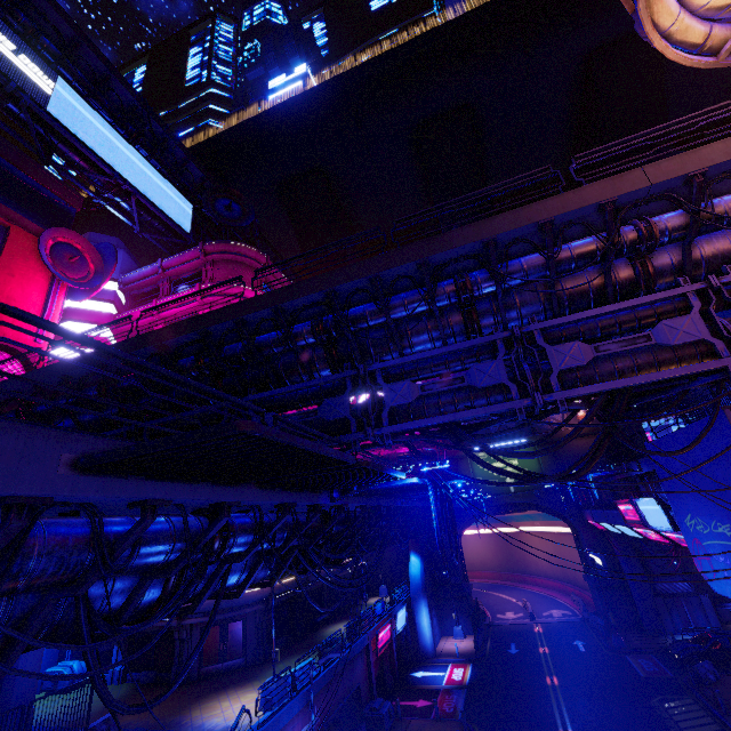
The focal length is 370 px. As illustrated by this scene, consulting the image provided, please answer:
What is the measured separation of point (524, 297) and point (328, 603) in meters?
33.1

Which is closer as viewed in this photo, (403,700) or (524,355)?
(524,355)

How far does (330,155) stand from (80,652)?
66.4m

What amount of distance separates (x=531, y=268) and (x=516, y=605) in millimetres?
51729

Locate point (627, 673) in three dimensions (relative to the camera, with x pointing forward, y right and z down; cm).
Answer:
(2586, 1855, 2178)

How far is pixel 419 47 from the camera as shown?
2183 inches

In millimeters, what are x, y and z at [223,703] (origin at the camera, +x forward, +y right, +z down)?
(18109, -7046, 16723)

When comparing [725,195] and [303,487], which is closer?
[303,487]

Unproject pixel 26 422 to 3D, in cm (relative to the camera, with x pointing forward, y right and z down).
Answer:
(379, -351, 59)

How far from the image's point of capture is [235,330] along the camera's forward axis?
1345 cm

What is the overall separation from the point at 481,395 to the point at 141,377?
1260 cm

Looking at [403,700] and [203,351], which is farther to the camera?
[403,700]

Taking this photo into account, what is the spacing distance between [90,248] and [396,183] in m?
54.2

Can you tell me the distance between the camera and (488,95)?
179 feet

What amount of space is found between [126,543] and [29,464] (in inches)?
71.6

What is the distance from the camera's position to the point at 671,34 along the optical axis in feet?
37.0

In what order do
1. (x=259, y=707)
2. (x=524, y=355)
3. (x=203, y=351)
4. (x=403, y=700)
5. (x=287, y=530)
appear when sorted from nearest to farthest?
1. (x=287, y=530)
2. (x=524, y=355)
3. (x=203, y=351)
4. (x=259, y=707)
5. (x=403, y=700)

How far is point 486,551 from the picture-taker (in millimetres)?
68312

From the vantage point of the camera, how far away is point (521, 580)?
59.7 meters

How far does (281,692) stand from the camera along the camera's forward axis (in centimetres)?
1708

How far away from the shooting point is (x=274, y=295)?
12.3 metres

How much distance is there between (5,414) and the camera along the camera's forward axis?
16969 mm

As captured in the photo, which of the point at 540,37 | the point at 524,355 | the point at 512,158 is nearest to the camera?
the point at 524,355
